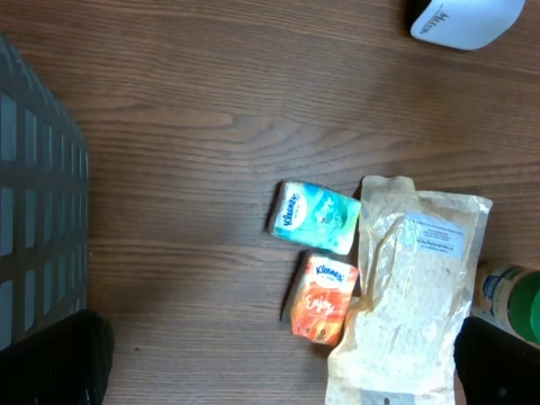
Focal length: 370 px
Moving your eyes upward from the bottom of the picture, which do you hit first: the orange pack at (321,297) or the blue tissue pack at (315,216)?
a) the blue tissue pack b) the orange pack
b
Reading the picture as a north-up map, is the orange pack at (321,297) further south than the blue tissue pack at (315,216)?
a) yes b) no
a
